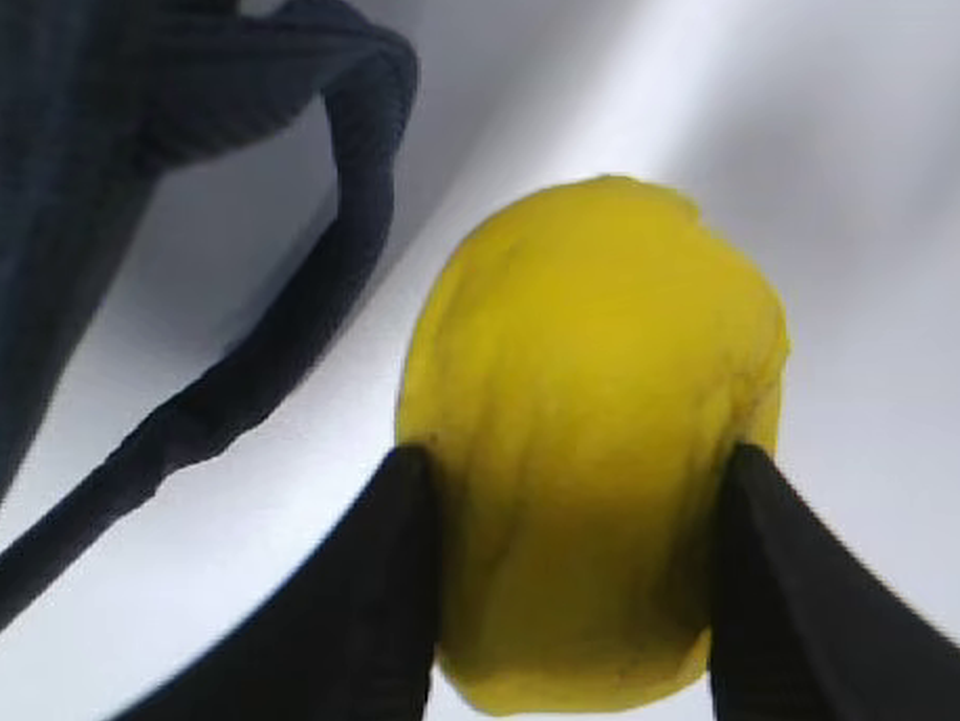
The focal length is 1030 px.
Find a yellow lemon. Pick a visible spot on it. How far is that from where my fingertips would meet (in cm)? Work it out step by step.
Where the fingertips would meet: at (571, 516), depth ~ 12.1 cm
Yellow lemon: at (598, 351), depth ~ 10.8 cm
Ahead = object depth - fingertip depth = 10.8 - 12.1 = -1.3 cm
Right of the fingertips ~ 0.3 cm
Down from the fingertips ~ -2.0 cm
Total distance = sqrt(ahead**2 + right**2 + down**2) = sqrt((-1.3)**2 + 0.3**2 + (-2.0)**2) = 2.4 cm
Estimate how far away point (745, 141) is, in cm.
20.8
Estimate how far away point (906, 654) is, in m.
0.077
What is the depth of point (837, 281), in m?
0.211
